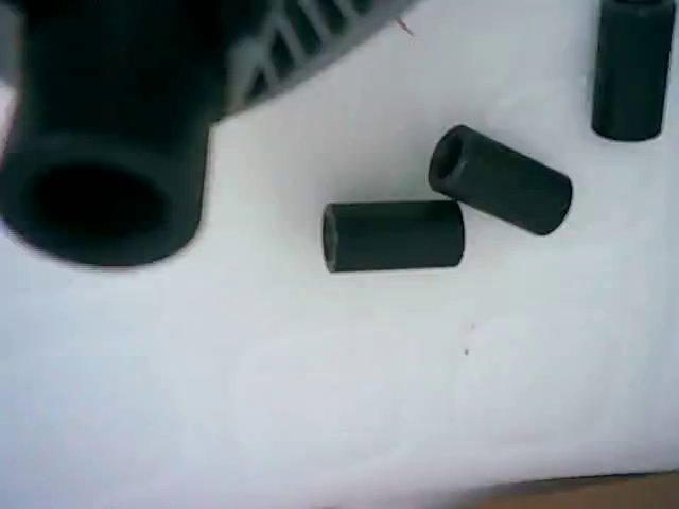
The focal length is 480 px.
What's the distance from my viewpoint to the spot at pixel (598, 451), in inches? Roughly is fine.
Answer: The spot at pixel (598, 451) sits about 8 inches away.
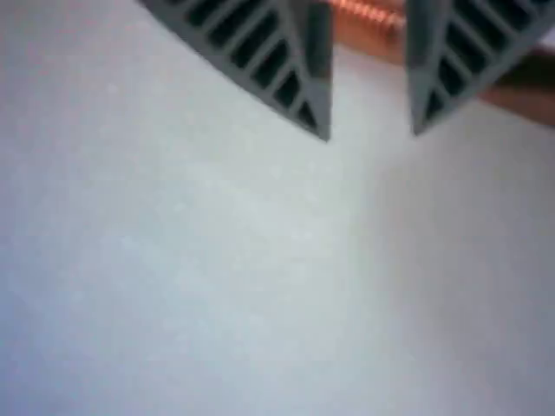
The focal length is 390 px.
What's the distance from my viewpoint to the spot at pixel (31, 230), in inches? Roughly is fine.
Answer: The spot at pixel (31, 230) sits about 5 inches away.
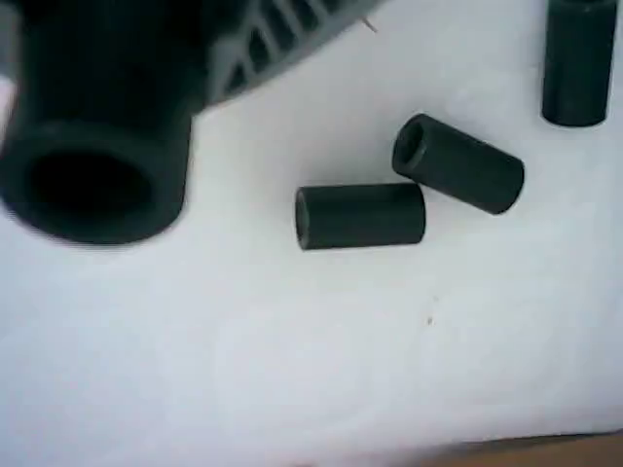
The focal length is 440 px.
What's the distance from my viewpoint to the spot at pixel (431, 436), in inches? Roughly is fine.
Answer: The spot at pixel (431, 436) sits about 8 inches away.
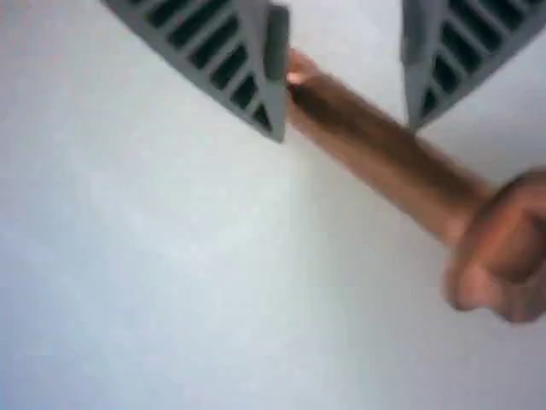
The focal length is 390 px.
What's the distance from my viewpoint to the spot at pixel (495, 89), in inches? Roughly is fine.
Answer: The spot at pixel (495, 89) sits about 6 inches away.
